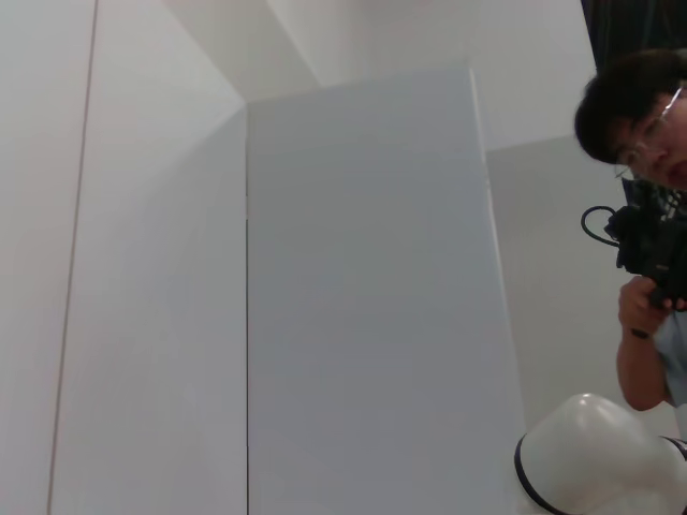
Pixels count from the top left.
Query: How far is pixel <23, 446> from where the picture was taken?
a. 54.4 centimeters
b. 11.5 centimeters
c. 118.2 centimeters
d. 25.0 centimeters
Result: a
Query: Estimate, in the real 3D scene, the distance from pixel <23, 446> to pixel <481, 102>.
a. 192.8 centimeters
b. 361.9 centimeters
Result: a
Query: Pixel <381, 194> is how far from the camera?
a. 54.9 centimeters
b. 102.4 centimeters
Result: b
Query: Which lies at the greater depth: pixel <481, 102> or pixel <175, 490>?
a. pixel <481, 102>
b. pixel <175, 490>
Result: a
Query: What is the distance between the camera and pixel <567, 381>?
a. 104.4 centimeters
b. 58.9 centimeters
c. 185.1 centimeters
d. 33.2 centimeters
Result: c
Query: What depth would a depth sensor at the camera report for pixel <271, 168>?
a. 163.5 centimeters
b. 108.7 centimeters
Result: b
Query: distance from camera to pixel <559, 178>?
a. 310.7 centimeters
b. 718.0 centimeters
c. 472.4 centimeters
d. 204.4 centimeters
Result: d
Query: Give the 3D distance separating pixel <381, 194> and pixel <175, 490>.
a. 52.3 centimeters
b. 24.3 centimeters
c. 112.8 centimeters
d. 243.2 centimeters
Result: a
